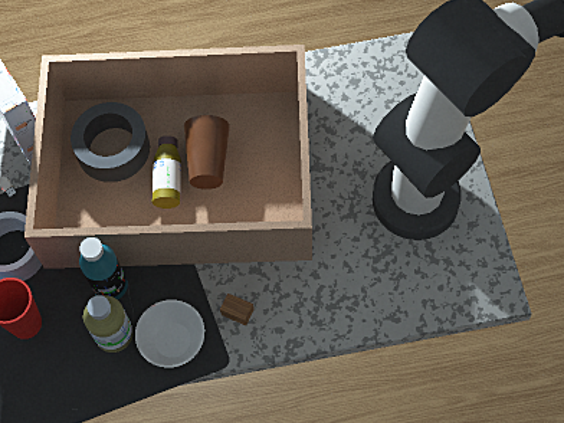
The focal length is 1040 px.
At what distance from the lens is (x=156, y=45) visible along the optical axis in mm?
2533

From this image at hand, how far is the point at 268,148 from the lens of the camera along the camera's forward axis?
1610 millimetres

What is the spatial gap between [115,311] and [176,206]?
0.223m

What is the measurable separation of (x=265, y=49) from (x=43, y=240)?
433 millimetres

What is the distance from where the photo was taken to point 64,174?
1.603 meters

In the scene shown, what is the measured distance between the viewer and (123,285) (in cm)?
150.0

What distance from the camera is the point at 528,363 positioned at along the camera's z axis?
7.140 ft

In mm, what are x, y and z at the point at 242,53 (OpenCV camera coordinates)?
(-59, -237, 1547)

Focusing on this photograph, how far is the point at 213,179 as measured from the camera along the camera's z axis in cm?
154.1

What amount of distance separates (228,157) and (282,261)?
19.2cm

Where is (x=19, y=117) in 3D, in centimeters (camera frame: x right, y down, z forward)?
(-38.3, -13.7, 149.5)

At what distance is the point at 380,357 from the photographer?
219.1cm

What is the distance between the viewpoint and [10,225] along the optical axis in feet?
5.087

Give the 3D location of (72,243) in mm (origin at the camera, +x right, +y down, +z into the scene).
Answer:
(-296, 46, 1458)

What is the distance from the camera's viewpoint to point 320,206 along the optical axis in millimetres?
1572
